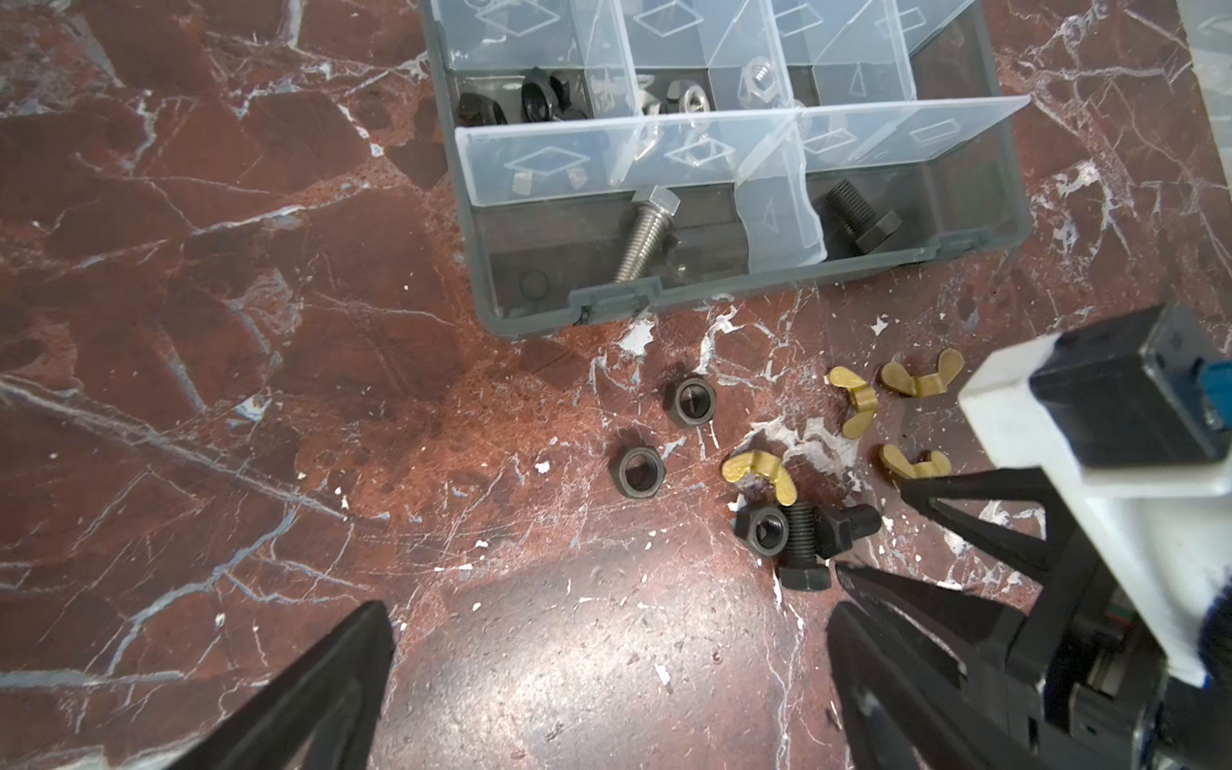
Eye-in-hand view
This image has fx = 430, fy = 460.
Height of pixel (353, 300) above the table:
0 millimeters
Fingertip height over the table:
118 millimeters
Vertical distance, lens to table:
214 millimeters
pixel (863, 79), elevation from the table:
35 millimeters
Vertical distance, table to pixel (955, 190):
19 millimeters
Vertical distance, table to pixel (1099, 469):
132 millimeters
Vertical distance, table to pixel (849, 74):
27 millimeters
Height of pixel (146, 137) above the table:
0 millimeters
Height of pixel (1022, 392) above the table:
126 millimeters
